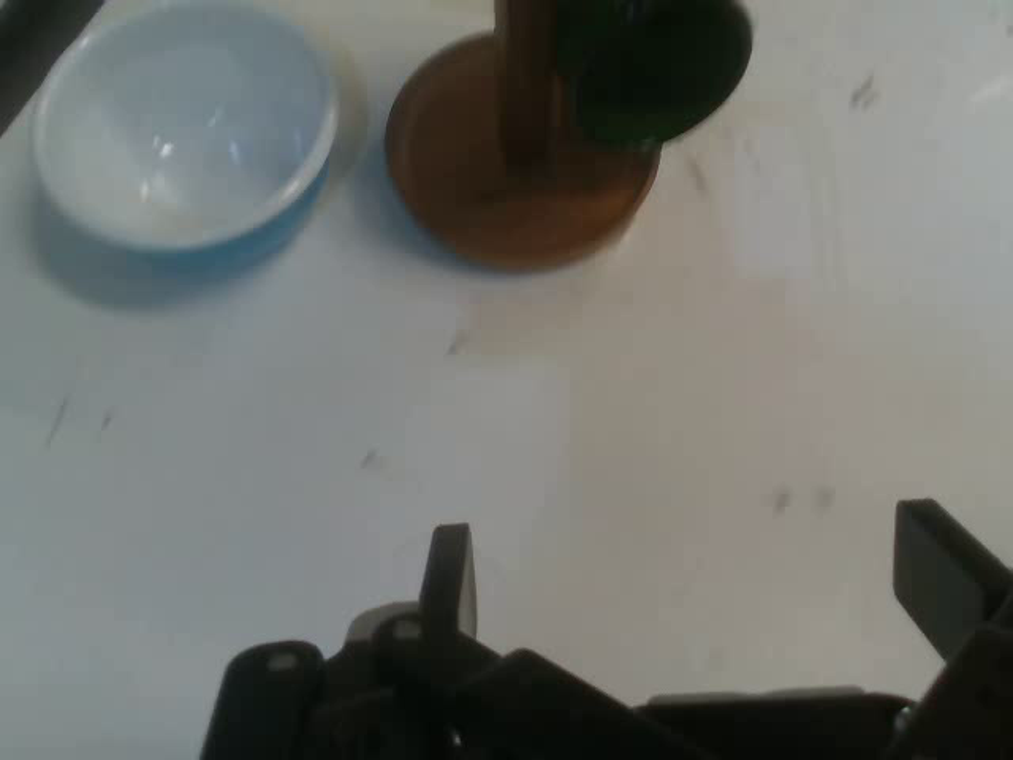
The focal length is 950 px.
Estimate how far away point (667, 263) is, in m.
0.508
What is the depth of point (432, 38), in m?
0.560
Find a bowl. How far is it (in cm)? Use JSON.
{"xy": [184, 125], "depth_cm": 51.9}
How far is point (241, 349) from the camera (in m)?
0.491
